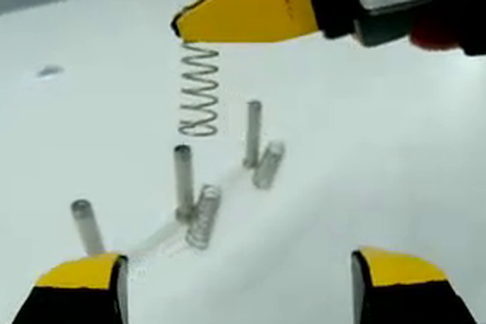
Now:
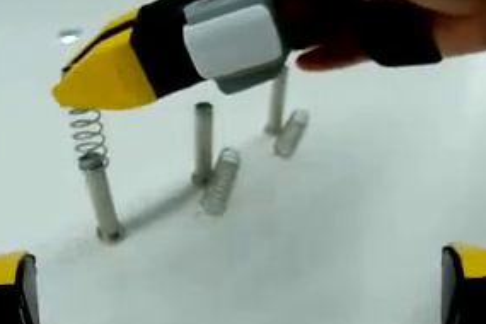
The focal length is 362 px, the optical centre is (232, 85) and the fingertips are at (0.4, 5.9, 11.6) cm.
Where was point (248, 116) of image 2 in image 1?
[224, 153]
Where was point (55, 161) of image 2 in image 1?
[43, 204]
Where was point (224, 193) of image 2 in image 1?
[207, 227]
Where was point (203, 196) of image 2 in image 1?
[188, 232]
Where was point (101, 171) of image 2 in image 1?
[89, 213]
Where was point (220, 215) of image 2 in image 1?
[205, 249]
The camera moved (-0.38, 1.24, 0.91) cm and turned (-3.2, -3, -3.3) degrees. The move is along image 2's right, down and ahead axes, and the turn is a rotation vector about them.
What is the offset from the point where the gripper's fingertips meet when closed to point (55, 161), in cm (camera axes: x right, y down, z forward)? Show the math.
In image 1: (43, 204)
Lens distortion: too large to triangulate
Depth ≈ 24.5 cm
Right of the camera ≈ -13.3 cm
Down from the camera ≈ 5.7 cm
Offset = (right, down, depth) - fingertips = (-13.3, 5.7, 24.5) - (0.4, 5.9, 11.6) = (-13.7, -0.2, 12.9) cm
Would the fingertips close on that exact spot? no
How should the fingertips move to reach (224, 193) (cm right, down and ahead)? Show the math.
In image 1: (207, 227)
Lens distortion: too large to triangulate
Depth ≈ 22.5 cm
Right of the camera ≈ -0.6 cm
Down from the camera ≈ 6.9 cm
Offset = (right, down, depth) - fingertips = (-0.6, 6.9, 22.5) - (0.4, 5.9, 11.6) = (-1.0, 1.0, 10.9) cm
Would the fingertips close on that exact spot? no
